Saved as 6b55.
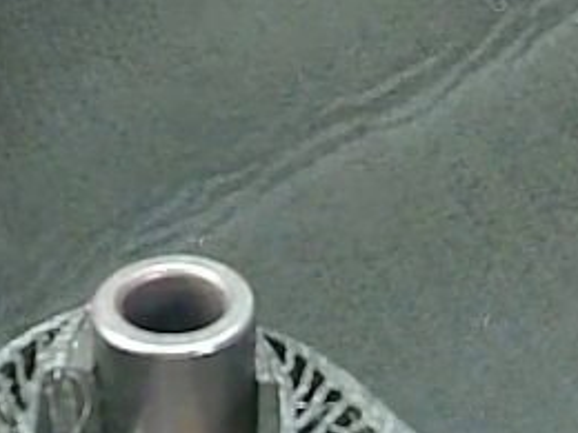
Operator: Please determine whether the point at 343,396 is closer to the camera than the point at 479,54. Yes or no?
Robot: yes
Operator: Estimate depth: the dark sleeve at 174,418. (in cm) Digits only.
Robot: 11.6
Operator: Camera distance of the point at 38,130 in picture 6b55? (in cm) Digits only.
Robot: 32.9
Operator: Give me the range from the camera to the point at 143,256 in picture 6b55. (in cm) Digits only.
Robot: 32.2
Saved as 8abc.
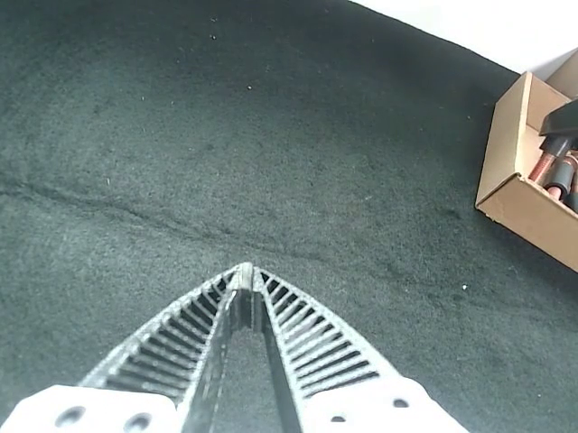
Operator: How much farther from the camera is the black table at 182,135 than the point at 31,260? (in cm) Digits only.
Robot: 5.9
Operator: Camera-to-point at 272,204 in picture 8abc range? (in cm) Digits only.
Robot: 22.3
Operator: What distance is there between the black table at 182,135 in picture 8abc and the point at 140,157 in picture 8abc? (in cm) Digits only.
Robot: 2.7
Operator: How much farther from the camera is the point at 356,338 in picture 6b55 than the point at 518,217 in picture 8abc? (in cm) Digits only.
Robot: 4.5
